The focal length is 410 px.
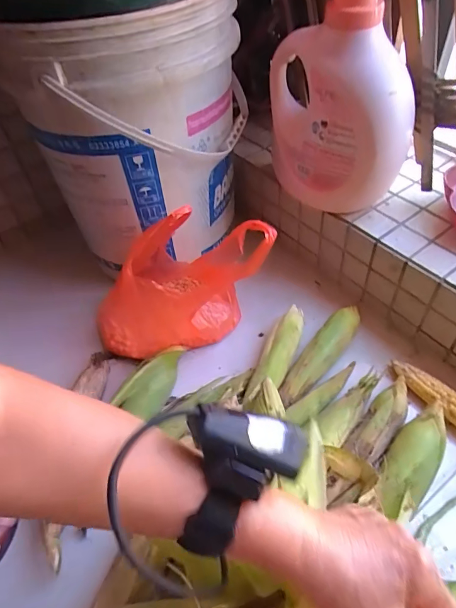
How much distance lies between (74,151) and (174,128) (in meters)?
0.136

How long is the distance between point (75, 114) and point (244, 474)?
0.431 metres

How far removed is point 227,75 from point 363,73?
7.14 inches

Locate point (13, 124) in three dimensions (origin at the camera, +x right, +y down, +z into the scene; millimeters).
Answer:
(-367, -308, 694)

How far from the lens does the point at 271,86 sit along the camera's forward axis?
61.9 cm

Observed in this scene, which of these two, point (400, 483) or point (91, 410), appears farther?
point (400, 483)

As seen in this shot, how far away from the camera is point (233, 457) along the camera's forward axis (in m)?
0.231

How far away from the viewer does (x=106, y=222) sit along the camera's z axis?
0.626 metres

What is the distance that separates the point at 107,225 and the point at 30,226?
297mm

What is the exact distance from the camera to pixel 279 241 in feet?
2.425

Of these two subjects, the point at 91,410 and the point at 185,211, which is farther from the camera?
the point at 185,211

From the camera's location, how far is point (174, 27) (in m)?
0.425

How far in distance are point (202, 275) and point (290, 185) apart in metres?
0.208

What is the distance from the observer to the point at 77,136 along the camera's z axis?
0.500 meters

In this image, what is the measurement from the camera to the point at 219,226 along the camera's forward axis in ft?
2.240

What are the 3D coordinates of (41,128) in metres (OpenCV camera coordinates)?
(-0.237, -0.223, 0.514)

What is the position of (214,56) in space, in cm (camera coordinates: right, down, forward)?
(-1.6, -29.6, 48.4)

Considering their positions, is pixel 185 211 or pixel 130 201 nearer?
pixel 185 211

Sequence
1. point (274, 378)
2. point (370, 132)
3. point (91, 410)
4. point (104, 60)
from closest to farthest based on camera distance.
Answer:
1. point (91, 410)
2. point (104, 60)
3. point (370, 132)
4. point (274, 378)

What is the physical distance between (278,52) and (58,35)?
297 millimetres

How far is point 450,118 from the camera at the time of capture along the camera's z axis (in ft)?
1.703

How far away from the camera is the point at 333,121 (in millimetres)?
504

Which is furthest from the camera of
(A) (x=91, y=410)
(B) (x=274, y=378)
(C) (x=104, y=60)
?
(B) (x=274, y=378)
